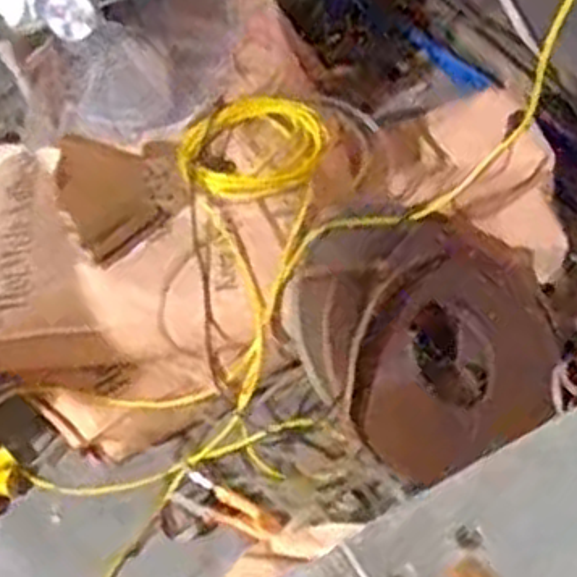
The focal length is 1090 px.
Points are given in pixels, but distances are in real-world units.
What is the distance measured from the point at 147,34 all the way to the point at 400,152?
0.45m

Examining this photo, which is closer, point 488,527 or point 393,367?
point 488,527

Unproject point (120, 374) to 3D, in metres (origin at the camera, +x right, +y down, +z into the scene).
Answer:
(-0.262, 0.134, 1.697)

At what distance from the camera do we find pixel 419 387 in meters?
1.63

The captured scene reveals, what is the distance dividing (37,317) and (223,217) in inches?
12.84

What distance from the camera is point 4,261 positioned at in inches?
66.40

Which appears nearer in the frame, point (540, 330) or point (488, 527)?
point (488, 527)

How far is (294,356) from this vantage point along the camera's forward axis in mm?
1664

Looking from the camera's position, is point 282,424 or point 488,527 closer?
point 488,527

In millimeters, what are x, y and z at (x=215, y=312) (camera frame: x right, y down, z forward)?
(-111, 38, 1668)

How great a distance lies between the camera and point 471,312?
1626 mm

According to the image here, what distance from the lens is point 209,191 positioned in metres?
1.71

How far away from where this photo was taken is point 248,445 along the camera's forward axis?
5.429ft

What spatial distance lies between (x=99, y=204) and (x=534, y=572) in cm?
113.3

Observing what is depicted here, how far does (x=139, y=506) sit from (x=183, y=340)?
26.5 centimetres

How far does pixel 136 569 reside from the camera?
1.62 meters

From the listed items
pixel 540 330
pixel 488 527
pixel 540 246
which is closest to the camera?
pixel 488 527

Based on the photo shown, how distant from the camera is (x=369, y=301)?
163.4cm

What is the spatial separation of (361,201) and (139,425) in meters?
0.51

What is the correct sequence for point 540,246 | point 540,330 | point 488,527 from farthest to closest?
point 540,246, point 540,330, point 488,527

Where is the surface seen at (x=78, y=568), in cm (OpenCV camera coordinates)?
(-31.7, 42.2, 162.0)

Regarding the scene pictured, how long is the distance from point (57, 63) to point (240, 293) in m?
0.51

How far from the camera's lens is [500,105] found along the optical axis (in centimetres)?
181.7
